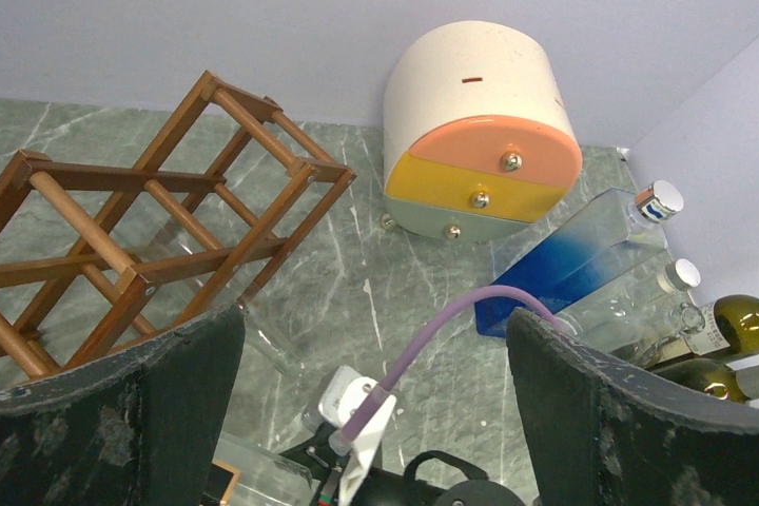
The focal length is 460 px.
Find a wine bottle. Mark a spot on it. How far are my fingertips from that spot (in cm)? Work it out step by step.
Where the fingertips would meet: pixel (373, 309), depth: about 14.9 cm
Wine bottle: pixel (745, 318), depth: about 52.1 cm
Forward = object depth - fingertip depth = 52.1 - 14.9 = 37.2 cm
Right of the fingertips: about 41.6 cm
Down from the fingertips: about 5.6 cm
Straight-line distance = sqrt(forward^2 + right^2 + down^2) = sqrt(37.2^2 + 41.6^2 + 5.6^2) = 56.1 cm
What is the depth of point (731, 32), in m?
0.722
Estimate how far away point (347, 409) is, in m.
0.271
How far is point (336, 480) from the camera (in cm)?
28.7
